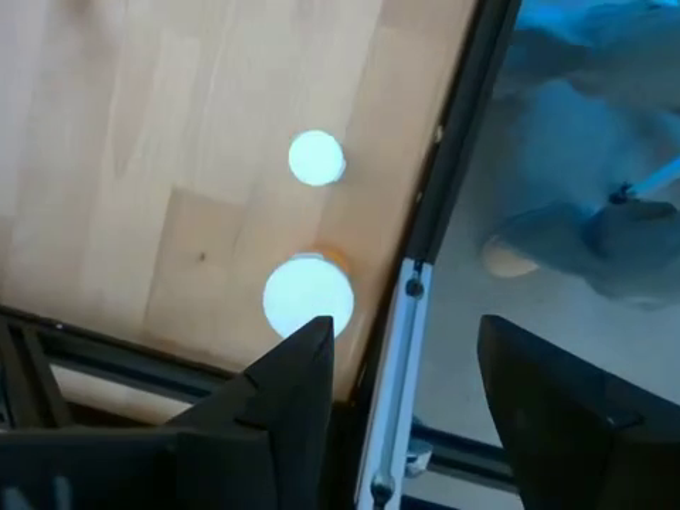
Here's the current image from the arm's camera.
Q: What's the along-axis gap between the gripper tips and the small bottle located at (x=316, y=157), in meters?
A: 0.128 meters
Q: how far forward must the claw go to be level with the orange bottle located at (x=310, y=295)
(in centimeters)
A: 11.1 centimeters
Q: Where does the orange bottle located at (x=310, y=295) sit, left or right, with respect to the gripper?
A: left
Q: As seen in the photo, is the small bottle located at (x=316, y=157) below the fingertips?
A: no
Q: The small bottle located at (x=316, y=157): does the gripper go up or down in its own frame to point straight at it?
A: up
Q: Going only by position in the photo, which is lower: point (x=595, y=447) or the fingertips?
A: point (x=595, y=447)
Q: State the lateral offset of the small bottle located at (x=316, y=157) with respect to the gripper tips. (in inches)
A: left by 1.3 inches
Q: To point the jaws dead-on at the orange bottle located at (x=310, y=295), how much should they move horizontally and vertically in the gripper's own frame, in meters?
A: left by 0.035 meters and down by 0.039 meters
